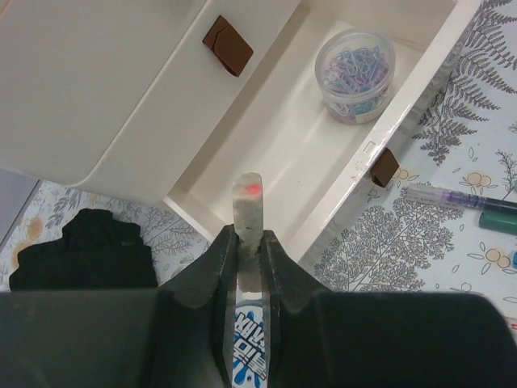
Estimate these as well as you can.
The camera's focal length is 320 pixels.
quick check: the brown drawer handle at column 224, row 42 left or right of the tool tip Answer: Left.
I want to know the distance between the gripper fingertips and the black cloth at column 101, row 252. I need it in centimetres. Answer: Around 23.6 cm.
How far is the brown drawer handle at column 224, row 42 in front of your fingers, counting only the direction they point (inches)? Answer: Around 4.9 in.
